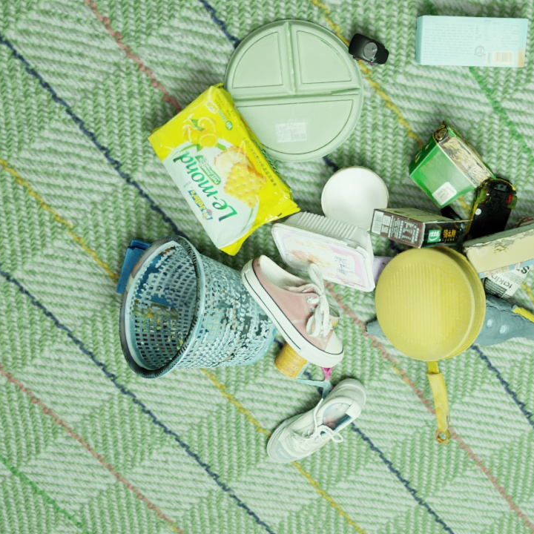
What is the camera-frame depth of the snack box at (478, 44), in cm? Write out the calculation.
Opposite edges: (415, 39), (526, 41)
True size across the line of sight ≈ 17.7 cm
Size in the image = √((526 − 415)² + (41 − 39)²) = 111 px
Focal length ≈ 680 px
Depth = focal length × true size / size in the image = 680 × 17.7 / 111 = 108.4 cm
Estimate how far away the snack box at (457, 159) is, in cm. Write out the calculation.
Opposite edges: (441, 122), (493, 178)
True size across the line of sight ≈ 12.6 cm
Size in the image = √((493 − 441)² + (178 − 122)²) = 76 px
Depth = focal length × true size / size in the image = 680 × 12.6 / 76 = 112.7 cm
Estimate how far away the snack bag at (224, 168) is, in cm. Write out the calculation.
Opposite edges: (183, 109), (258, 227)
True size across the line of sight ≈ 22.5 cm
Size in the image = √((258 − 183)² + (227 − 109)²) = 140 px
Depth = focal length × true size / size in the image = 680 × 22.5 / 140 = 109.3 cm
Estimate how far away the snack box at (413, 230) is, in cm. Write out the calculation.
Opposite edges: (372, 218), (460, 238)
True size across the line of sight ≈ 14.8 cm
Size in the image = √((460 − 372)² + (238 − 218)²) = 90 px
Depth = focal length × true size / size in the image = 680 × 14.8 / 90 = 111.8 cm
